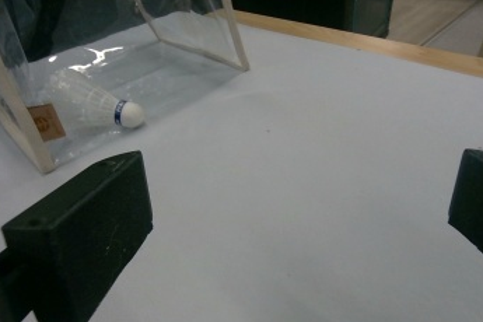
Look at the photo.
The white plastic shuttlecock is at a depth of 11 inches.
